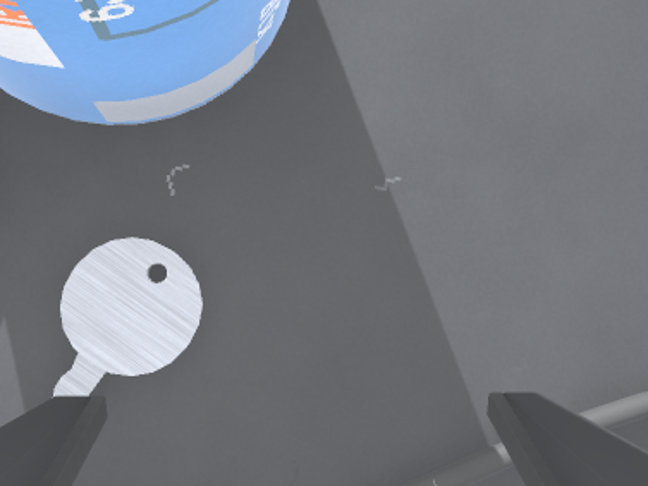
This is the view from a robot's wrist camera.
The key located at (126, 313) has a depth from the camera of 11.4 cm.
Between pixel (189, 162) and the key located at (126, 313), the distance is 3.4 cm.
The depth at pixel (189, 162) is 12.1 cm.
